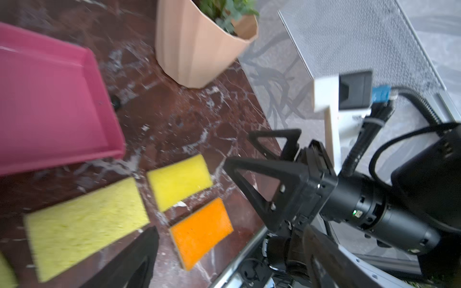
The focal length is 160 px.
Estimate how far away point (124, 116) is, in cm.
31.2
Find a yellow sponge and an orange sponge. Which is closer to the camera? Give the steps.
Yellow sponge: at (71, 229), depth ≈ 21.3 cm
Orange sponge: at (199, 232), depth ≈ 30.4 cm
Compare the depths: 21.3 < 30.4
Answer: yellow sponge
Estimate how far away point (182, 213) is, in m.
0.32
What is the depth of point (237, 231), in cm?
37.5
